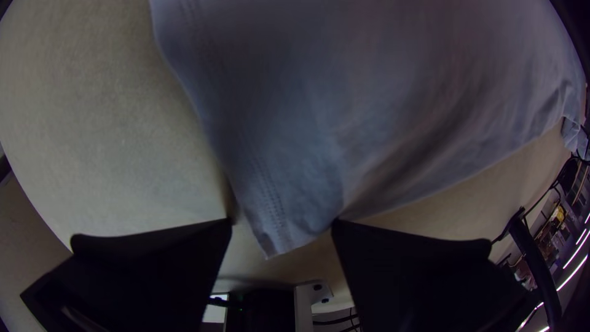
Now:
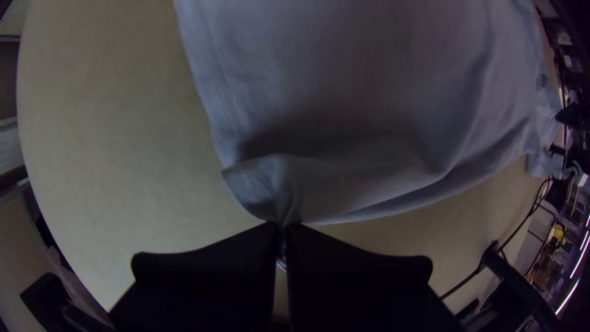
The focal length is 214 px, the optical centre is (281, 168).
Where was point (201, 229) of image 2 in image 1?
[159, 175]
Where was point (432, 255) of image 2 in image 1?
[470, 215]
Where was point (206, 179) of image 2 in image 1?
[154, 96]
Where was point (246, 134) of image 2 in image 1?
[208, 12]
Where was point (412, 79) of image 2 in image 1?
out of view
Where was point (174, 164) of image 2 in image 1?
[114, 84]
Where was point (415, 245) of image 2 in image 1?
[456, 201]
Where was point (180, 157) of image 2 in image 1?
[120, 71]
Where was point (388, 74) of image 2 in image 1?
out of view
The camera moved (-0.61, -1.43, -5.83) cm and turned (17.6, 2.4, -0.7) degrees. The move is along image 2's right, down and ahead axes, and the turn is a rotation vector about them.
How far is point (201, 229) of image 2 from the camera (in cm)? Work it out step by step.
Match in image 1: (159, 175)
Lens distortion: too large to triangulate
Estimated depth: about 14.5 cm
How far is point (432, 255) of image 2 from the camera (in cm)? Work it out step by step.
Match in image 1: (470, 215)
Lens distortion: too large to triangulate
Estimated depth: about 17.0 cm
